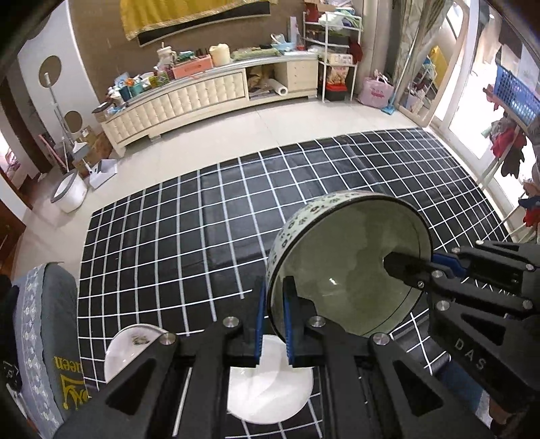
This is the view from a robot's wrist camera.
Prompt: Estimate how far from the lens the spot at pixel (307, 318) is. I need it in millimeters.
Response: 78 mm

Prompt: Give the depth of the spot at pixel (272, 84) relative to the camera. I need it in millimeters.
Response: 1419 mm

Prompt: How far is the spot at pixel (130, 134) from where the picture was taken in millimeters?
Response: 1197 mm

